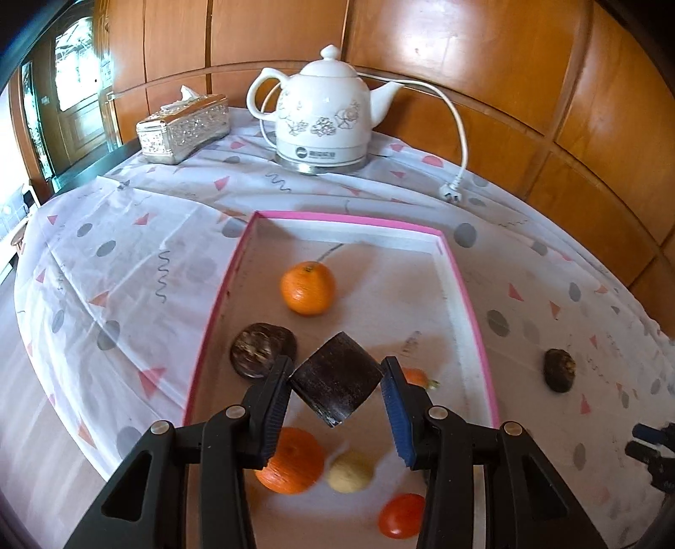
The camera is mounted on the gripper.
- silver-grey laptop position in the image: Not in the image
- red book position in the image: Not visible
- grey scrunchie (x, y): Not visible
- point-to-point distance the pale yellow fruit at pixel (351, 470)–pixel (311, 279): 12 centimetres
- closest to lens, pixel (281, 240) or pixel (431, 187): Pixel (281, 240)
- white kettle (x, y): (322, 123)
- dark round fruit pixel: (262, 349)
